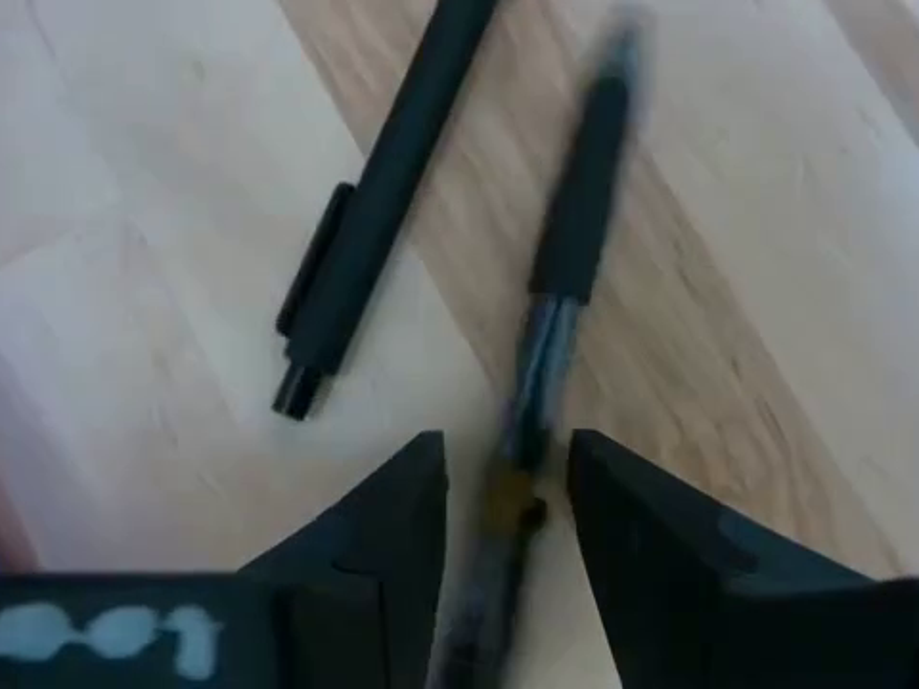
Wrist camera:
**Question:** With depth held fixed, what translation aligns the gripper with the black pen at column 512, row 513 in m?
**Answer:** Left: 0.001 m, down: 0.008 m

